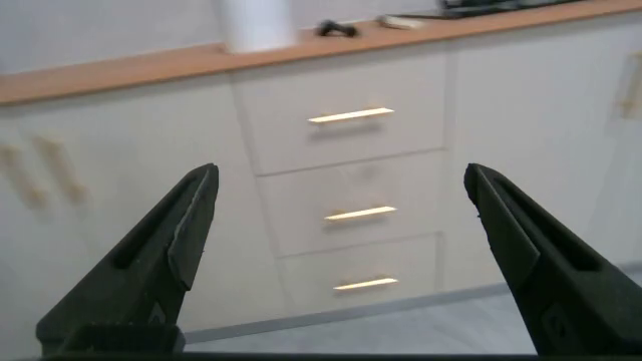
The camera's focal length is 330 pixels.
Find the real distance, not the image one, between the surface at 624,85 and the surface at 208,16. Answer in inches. ~42.4 in
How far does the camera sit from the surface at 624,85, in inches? ~25.8 in
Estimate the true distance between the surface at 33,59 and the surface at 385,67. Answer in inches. ~44.7 in
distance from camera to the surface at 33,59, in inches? ~40.9 in
